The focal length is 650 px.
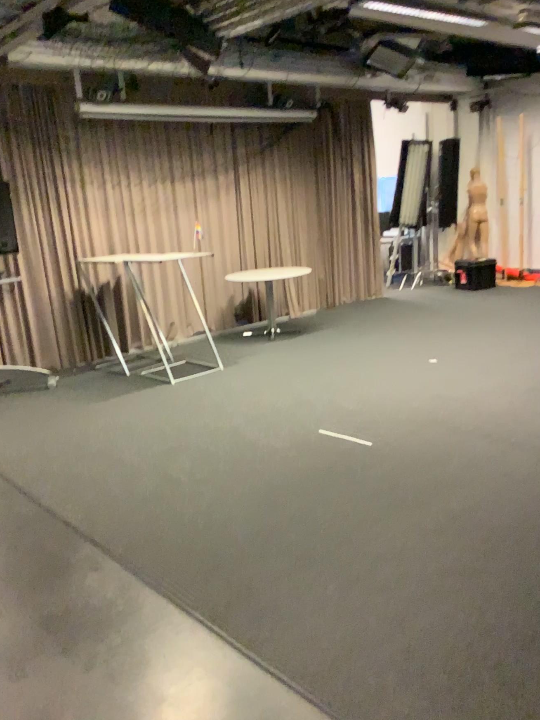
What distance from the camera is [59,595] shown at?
105 inches

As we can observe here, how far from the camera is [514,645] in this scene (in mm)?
2194

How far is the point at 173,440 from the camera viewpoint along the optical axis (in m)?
4.36

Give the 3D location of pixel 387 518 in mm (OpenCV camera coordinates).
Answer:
(557, 751, 3107)

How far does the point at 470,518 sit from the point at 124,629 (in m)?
1.62

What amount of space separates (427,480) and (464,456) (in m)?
0.40

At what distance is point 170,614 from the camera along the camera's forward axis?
2490mm

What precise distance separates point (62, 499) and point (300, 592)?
1613 millimetres

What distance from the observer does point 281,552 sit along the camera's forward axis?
2857 millimetres

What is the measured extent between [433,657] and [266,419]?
2.66m

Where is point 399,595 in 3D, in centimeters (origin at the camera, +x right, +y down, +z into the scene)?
(50, 90, 250)

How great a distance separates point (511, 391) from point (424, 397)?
0.60 meters

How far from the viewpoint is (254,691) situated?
6.72 ft

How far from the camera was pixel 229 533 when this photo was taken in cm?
305

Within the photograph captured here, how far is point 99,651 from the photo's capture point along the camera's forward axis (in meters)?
2.29

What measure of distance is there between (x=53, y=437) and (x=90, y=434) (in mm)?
251

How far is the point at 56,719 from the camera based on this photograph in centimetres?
199

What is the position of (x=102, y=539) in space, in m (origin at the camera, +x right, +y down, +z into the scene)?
(-0.79, 0.85, 3.08)
